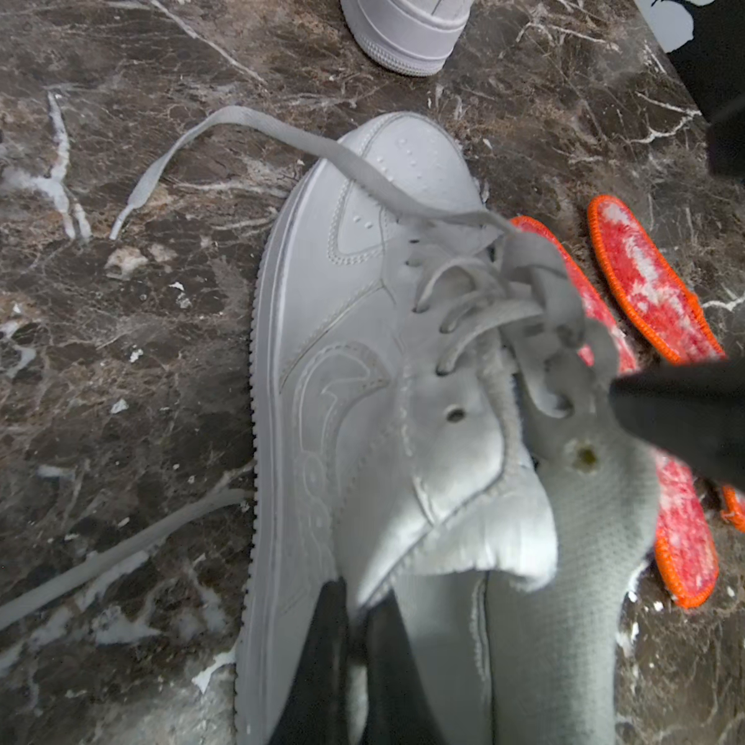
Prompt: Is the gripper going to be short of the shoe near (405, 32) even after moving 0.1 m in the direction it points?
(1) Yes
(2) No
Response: (1)

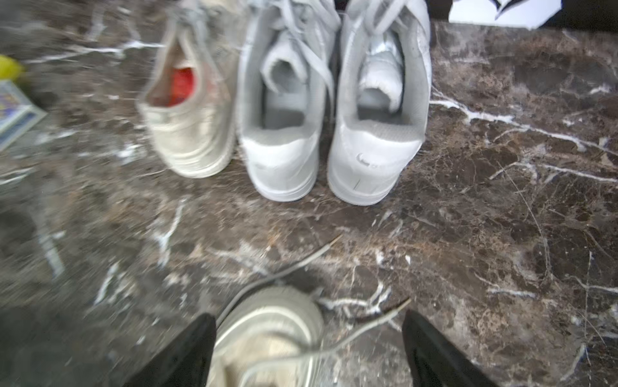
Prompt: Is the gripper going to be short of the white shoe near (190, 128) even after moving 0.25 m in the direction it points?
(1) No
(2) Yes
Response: (1)

